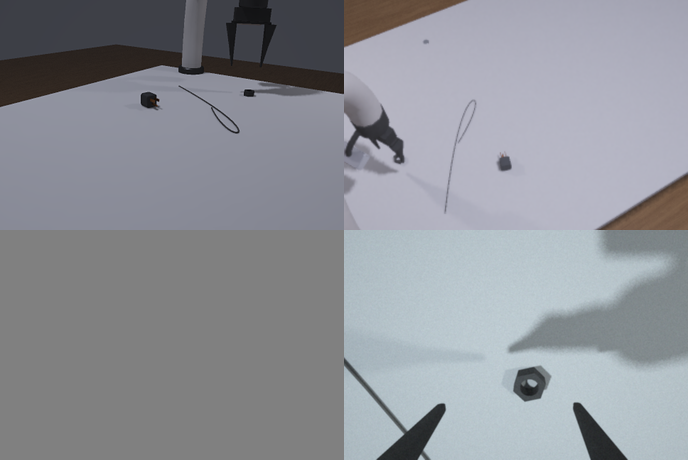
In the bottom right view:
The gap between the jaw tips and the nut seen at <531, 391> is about 8 centimetres.
